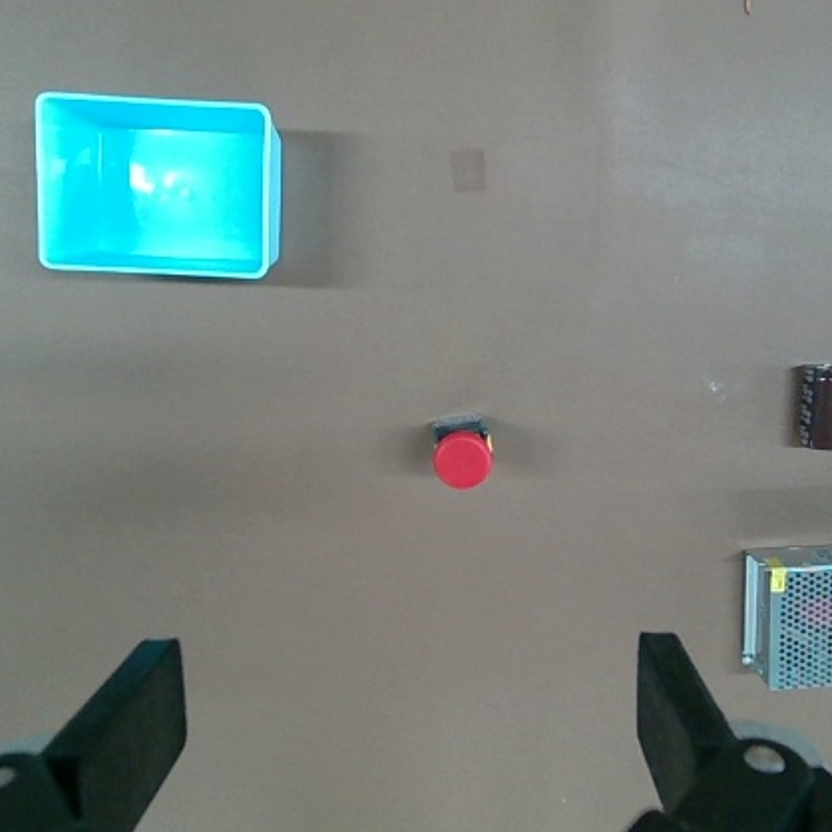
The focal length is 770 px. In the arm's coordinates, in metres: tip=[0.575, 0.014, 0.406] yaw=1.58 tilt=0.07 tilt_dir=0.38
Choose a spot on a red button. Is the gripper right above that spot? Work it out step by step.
Red button: at (464, 454)
Where the gripper would land: (436, 362)
Gap right in the picture ≈ 0.018 m
Gap up in the picture ≈ -0.051 m
Picture right, in the arm's axes = (cos(yaw), sin(yaw)) = (cos(1.58), sin(1.58)) = (-0.009, 1.000)
Picture up, in the arm's axes = (-sin(yaw), cos(yaw)) = (-1.000, -0.009)
Move = gap right × picture right + gap up × picture up = 0.018 × (-0.009, 1.000) + (-0.051) × (-1.000, -0.009) = (0.051, 0.018) m
New position = tip + move = (0.575, 0.014) + (0.051, 0.018) = (0.626, 0.032) m
Distance to move = √(0.051² + 0.018²) = 0.054 m
Lined up (within 0.02 m)? 0.054 ≥ 0.02, so no
